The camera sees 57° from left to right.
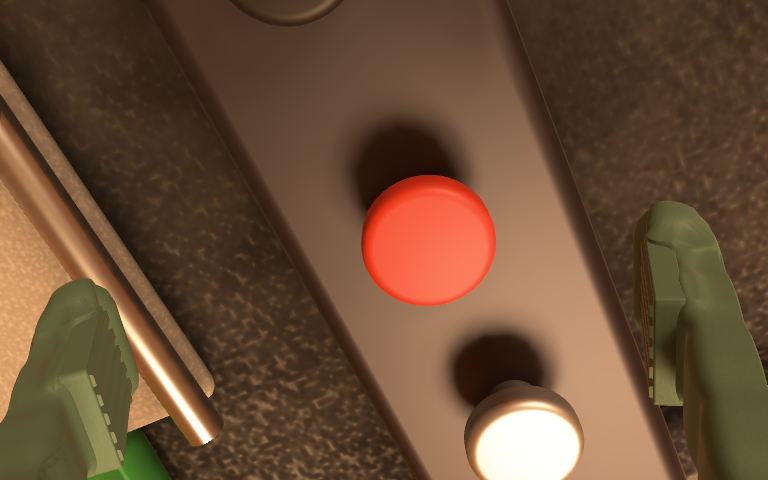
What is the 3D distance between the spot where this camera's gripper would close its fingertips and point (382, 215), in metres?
0.050

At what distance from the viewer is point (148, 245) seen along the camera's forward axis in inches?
11.65

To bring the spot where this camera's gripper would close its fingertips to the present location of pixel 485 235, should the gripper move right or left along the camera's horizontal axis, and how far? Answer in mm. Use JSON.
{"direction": "right", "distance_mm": 35}

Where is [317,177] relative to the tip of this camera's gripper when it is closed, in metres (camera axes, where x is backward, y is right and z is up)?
(-0.071, -0.021, 0.036)

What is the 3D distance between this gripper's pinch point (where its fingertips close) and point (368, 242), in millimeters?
51

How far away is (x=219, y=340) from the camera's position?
12.38 inches

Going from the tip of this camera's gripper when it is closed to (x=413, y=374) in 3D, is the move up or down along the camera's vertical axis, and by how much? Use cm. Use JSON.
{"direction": "down", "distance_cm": 3.9}

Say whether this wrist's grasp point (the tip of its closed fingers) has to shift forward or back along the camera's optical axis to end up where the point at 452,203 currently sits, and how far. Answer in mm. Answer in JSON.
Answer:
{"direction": "forward", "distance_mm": 44}

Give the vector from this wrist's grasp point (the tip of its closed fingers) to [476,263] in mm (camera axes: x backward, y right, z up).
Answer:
(-52, 32, 7)

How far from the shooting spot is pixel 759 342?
31.8cm

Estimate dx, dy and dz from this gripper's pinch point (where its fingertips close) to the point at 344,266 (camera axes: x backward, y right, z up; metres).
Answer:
(-0.085, -0.012, 0.004)

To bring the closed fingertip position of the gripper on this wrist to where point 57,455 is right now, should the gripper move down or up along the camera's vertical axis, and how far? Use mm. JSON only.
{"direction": "down", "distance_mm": 24}

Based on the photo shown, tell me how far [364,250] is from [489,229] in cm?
4.1

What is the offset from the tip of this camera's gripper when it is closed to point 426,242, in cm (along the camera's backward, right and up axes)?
(-4.9, 1.6, 1.4)

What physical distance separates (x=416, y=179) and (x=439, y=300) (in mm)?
41

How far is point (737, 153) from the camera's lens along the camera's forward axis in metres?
0.281

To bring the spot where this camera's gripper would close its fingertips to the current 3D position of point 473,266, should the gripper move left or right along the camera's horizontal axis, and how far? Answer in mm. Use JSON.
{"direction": "right", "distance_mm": 31}

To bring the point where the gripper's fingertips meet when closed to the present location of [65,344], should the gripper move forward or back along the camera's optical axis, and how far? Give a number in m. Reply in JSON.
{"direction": "back", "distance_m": 0.025}

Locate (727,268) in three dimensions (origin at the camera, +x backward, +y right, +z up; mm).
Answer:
(-302, 147, -12)

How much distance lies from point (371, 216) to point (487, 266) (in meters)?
0.041
